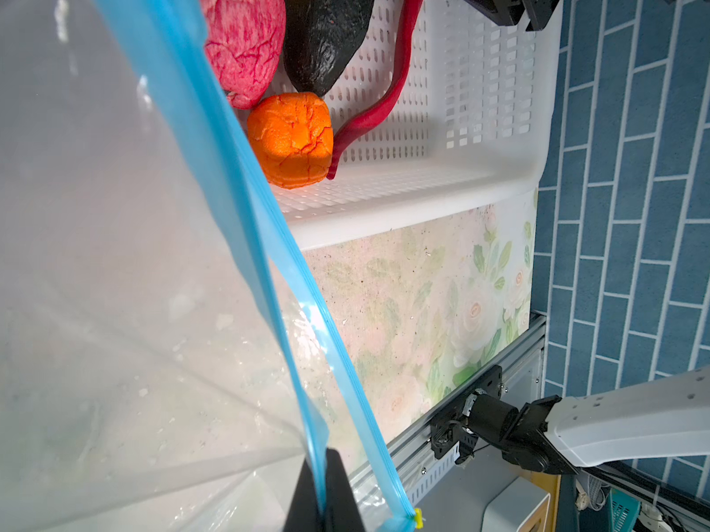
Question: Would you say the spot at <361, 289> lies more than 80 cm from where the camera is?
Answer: No

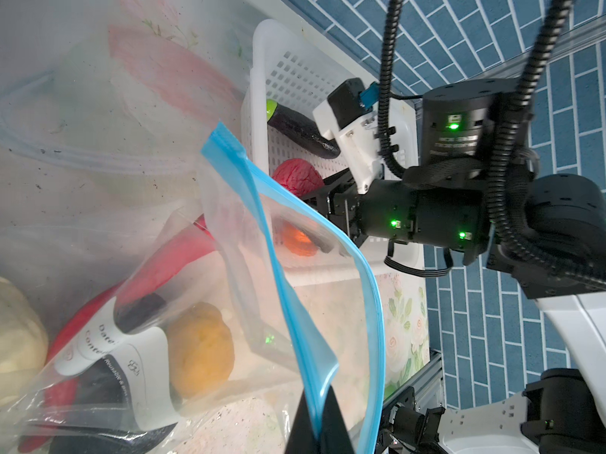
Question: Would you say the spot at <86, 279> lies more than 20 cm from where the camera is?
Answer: Yes

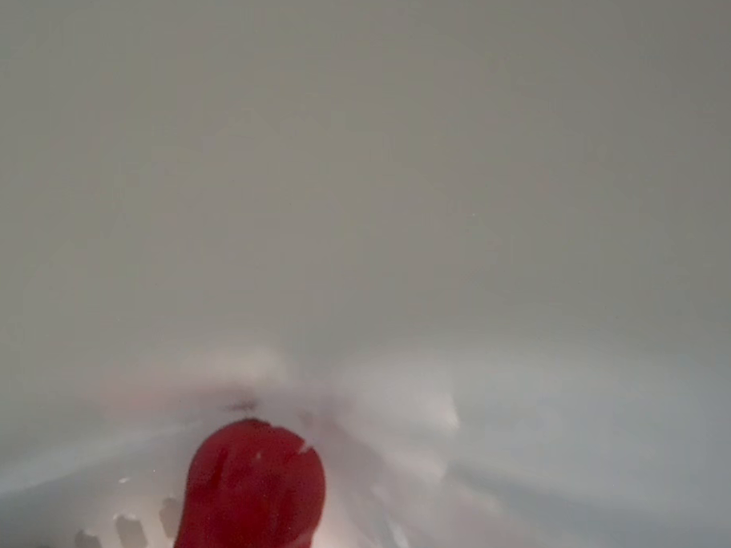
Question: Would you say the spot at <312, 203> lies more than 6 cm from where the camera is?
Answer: Yes

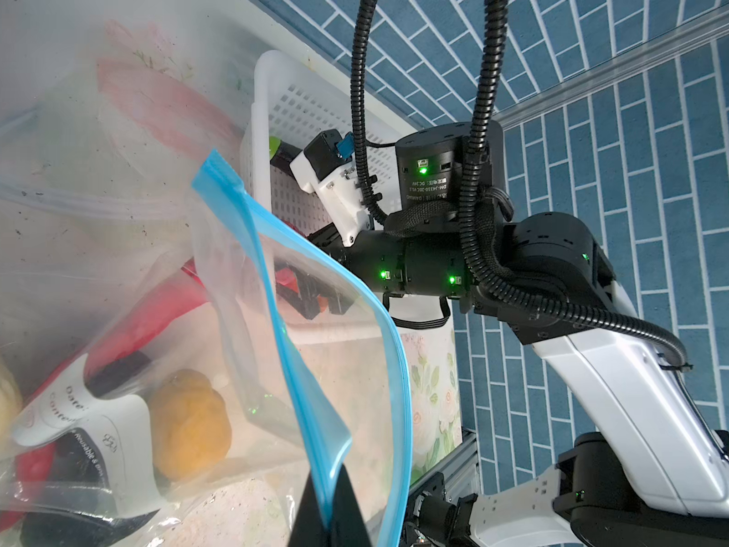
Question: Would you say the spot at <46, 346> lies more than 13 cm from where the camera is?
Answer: Yes

